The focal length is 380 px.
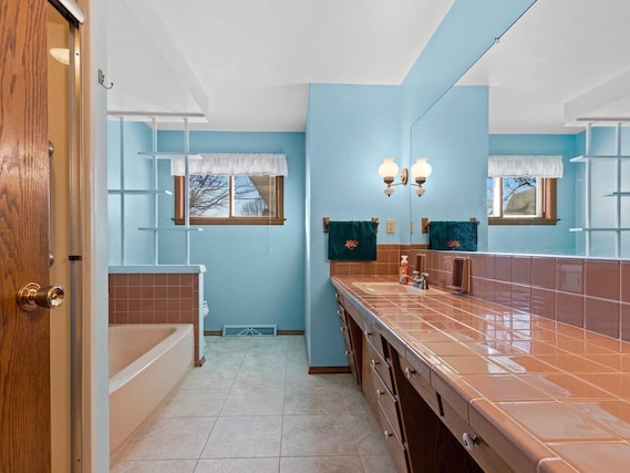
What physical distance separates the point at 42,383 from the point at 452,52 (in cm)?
240

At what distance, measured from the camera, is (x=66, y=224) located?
4.24ft

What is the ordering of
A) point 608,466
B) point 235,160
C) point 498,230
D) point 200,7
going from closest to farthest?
1. point 608,466
2. point 498,230
3. point 200,7
4. point 235,160

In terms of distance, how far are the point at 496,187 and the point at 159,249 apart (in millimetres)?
3776

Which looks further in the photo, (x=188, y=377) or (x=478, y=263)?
(x=188, y=377)

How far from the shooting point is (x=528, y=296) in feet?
4.71

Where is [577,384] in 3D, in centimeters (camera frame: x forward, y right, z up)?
(73, 51, -29)

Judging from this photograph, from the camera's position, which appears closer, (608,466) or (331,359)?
(608,466)

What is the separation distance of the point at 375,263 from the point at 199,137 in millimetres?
2659

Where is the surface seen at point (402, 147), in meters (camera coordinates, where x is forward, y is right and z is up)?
(3.05, 0.71, 0.71)

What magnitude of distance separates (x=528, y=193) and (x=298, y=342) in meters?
3.06

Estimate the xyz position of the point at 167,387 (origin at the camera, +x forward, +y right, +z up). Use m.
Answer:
(2.54, -0.97, -1.00)

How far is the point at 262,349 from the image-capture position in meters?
3.77

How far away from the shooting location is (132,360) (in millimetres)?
2978

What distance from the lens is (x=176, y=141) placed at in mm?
4431

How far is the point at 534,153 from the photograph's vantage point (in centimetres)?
135

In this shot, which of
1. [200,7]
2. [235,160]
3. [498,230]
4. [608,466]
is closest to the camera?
[608,466]

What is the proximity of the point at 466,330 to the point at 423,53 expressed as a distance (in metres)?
2.09

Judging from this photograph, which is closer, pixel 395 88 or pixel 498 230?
pixel 498 230

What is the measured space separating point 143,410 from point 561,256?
2.21m

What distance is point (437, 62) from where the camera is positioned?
7.80 ft

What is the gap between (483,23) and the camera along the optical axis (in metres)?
1.85

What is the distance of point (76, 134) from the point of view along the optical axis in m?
1.30
